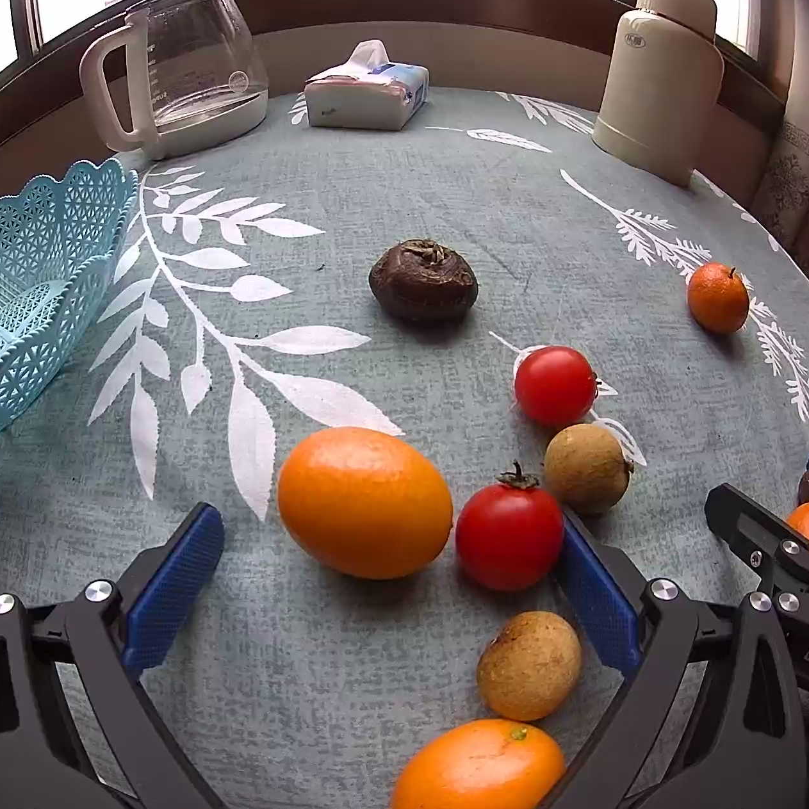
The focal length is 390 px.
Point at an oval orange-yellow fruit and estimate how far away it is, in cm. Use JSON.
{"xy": [362, 499], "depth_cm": 8.3}
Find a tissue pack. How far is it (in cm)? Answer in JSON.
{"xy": [369, 92], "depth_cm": 26.4}
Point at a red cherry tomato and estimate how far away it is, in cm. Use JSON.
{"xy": [508, 534], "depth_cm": 8.8}
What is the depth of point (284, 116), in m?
0.336
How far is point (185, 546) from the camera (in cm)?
8.6
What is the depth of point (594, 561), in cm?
7.9
